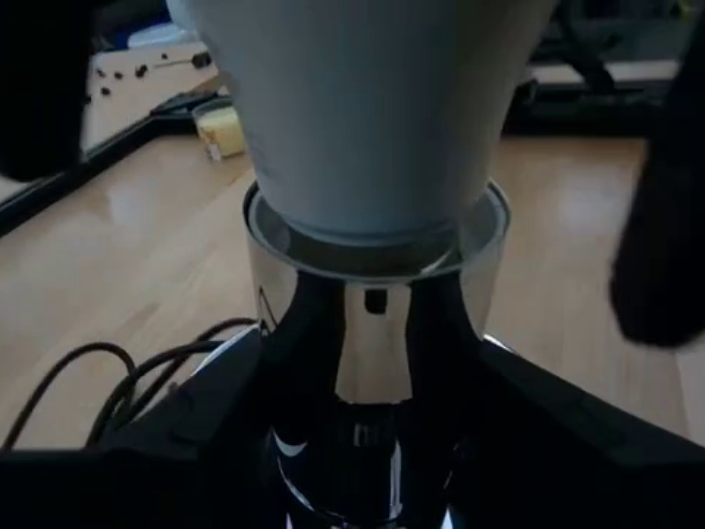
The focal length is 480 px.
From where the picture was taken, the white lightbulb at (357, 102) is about 5 centimeters away.
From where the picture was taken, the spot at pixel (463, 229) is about 7 centimeters away.
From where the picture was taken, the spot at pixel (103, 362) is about 25 centimeters away.
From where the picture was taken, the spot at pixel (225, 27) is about 5 centimeters away.
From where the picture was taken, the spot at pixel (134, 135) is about 50 centimeters away.
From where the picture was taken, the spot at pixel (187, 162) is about 45 centimeters away.
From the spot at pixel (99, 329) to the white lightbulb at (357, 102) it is 27 centimeters.
